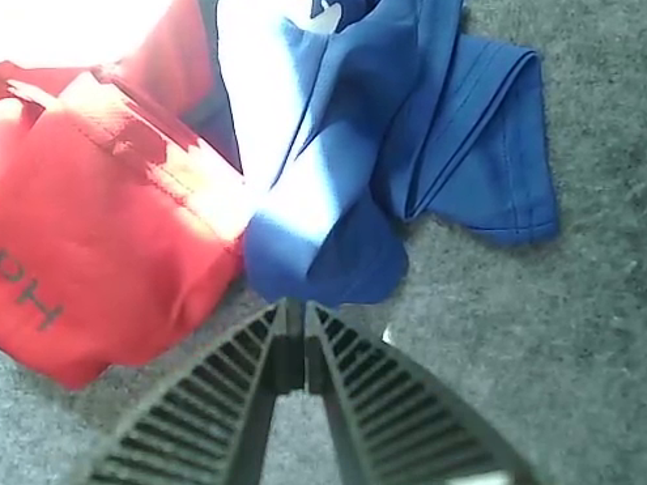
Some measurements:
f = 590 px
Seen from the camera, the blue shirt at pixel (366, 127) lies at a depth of twenty-three centimetres.
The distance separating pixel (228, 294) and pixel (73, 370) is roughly eight centimetres.
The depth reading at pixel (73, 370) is twenty-four centimetres.
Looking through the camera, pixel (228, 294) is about twenty-nine centimetres away.
